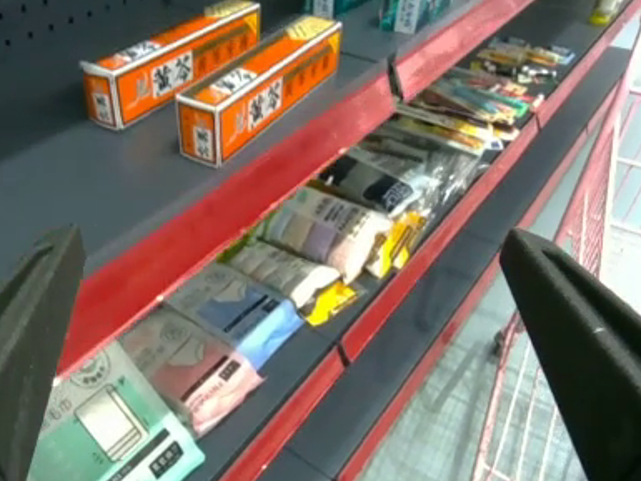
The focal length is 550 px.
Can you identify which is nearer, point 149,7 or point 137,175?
point 137,175

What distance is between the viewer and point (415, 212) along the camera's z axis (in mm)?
941

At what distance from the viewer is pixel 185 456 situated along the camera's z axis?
619 millimetres

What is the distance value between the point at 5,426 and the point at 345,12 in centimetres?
61.8

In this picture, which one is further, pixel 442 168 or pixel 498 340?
pixel 498 340

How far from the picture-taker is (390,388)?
3.965 ft

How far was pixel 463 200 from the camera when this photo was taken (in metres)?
1.08

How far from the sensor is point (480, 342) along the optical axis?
1470 mm

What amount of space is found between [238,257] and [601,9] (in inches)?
55.48

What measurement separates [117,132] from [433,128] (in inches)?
36.25

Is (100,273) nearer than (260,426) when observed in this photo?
Yes

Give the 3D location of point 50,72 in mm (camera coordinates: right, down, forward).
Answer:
(-258, -161, 509)

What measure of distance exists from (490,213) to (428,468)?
780 millimetres

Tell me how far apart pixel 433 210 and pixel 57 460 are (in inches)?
27.51

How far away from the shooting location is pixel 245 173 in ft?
1.25

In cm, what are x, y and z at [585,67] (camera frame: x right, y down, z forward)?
(70.6, -46.3, 160.0)

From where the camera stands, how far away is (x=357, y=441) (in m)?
1.11

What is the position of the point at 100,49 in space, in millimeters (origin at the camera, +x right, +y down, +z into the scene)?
(-227, -197, 555)

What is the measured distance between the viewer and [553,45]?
5.303 feet

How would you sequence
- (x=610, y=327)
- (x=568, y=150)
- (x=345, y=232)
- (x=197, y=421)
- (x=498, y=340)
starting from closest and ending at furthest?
(x=610, y=327) < (x=197, y=421) < (x=345, y=232) < (x=498, y=340) < (x=568, y=150)

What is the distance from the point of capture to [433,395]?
133.5 cm

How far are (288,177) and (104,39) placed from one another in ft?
1.03

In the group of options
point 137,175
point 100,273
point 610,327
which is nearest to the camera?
point 610,327
